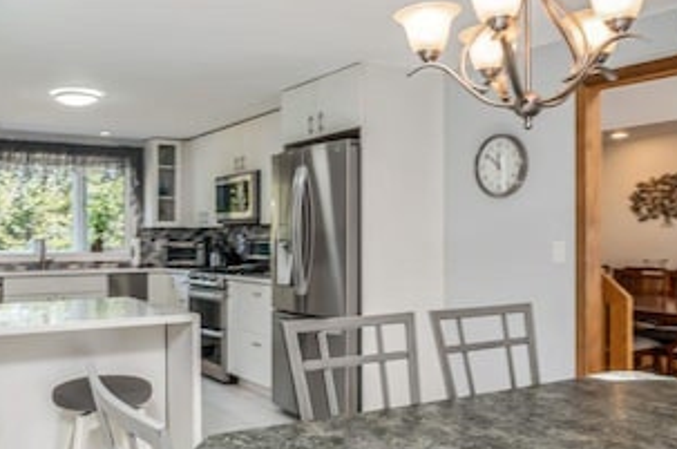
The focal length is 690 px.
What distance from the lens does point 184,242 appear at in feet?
22.9

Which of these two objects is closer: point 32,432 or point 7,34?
point 32,432

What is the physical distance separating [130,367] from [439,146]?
241cm

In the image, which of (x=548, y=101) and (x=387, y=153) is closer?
(x=548, y=101)

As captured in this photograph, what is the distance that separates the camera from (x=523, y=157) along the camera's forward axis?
3.83m

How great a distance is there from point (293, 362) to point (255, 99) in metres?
3.54

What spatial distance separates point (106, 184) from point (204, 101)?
217 cm

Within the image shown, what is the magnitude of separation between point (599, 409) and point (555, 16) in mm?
1011

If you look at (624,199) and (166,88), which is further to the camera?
(624,199)

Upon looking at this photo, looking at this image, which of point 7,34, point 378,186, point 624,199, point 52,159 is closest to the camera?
point 7,34

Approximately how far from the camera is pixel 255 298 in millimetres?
5192

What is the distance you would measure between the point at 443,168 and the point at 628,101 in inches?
96.2

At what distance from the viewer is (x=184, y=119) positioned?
18.8 feet

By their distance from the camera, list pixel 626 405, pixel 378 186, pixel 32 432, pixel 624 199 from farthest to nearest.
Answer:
pixel 624 199 > pixel 378 186 > pixel 32 432 > pixel 626 405

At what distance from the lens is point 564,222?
3.63 m

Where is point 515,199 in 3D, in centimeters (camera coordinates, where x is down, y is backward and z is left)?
(-12, -388, -94)

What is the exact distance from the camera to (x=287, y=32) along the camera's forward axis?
349 centimetres

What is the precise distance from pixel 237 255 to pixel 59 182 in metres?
1.90

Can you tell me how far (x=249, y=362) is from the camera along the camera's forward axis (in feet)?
17.2

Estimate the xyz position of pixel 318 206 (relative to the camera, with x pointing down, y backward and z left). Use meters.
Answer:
(-0.10, -4.27, 0.13)

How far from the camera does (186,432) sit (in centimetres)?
275

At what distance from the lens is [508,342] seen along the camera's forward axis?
2.21 metres

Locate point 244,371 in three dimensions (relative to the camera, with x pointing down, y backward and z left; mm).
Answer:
(1159, -5312, 742)
